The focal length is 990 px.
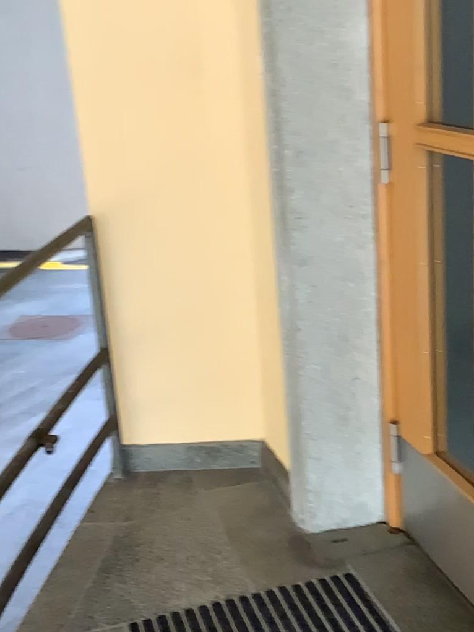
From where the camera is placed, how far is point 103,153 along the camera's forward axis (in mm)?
3219

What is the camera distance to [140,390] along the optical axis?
3500mm

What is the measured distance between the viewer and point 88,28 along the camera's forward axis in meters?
3.14

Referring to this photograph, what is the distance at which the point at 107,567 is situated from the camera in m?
2.94

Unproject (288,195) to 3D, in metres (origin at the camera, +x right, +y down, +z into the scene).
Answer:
(0.14, -0.34, 2.77)

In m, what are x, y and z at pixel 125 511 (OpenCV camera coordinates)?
(-0.37, 0.65, 3.28)

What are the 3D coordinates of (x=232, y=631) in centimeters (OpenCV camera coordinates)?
(-1, 82, 254)

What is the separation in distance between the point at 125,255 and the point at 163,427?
0.64 meters

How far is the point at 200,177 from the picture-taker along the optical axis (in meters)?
3.25

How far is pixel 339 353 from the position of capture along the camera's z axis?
2.82 metres

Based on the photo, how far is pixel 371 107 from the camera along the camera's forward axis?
103 inches

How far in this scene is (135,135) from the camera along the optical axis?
10.6 feet

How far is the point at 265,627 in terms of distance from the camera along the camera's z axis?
2.54 metres

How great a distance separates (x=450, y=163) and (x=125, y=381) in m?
1.50
